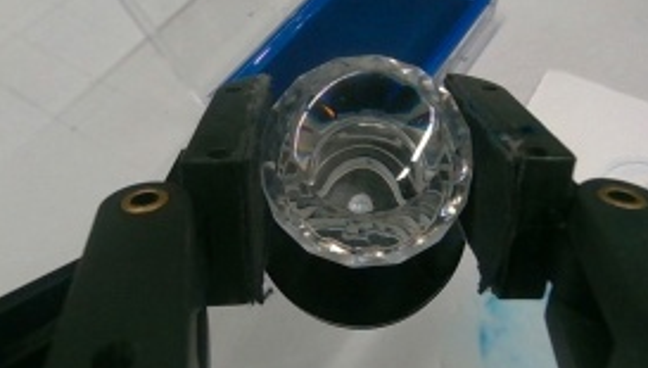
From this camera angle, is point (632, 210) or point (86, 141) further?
point (86, 141)

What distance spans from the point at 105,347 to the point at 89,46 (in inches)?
11.20

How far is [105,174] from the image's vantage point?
0.25 meters

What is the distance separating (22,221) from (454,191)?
222 millimetres

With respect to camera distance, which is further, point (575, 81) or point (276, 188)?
point (575, 81)

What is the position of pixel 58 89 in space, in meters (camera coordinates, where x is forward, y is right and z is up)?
(0.282, -0.147, 0.053)

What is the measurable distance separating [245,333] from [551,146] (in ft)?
0.51

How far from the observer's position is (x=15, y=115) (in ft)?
0.90

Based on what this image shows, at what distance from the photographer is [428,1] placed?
0.27 m

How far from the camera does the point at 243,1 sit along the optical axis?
0.30 metres

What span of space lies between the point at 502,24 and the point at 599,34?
0.05m

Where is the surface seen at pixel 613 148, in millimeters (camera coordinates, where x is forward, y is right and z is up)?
(231, 132, 16)

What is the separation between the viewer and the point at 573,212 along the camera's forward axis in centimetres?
7.9

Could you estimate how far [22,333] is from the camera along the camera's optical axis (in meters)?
0.07

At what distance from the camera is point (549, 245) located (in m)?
0.09

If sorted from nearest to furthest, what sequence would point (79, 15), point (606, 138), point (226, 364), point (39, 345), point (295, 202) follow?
point (39, 345)
point (295, 202)
point (226, 364)
point (606, 138)
point (79, 15)

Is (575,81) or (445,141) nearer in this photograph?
(445,141)

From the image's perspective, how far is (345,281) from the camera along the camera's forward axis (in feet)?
0.35

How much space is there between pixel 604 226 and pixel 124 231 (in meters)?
0.07

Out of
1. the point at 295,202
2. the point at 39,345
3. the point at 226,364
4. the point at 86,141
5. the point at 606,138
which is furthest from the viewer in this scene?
the point at 86,141

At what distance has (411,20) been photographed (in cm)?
26.2

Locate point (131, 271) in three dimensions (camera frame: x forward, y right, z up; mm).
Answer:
(65, -24, -11)
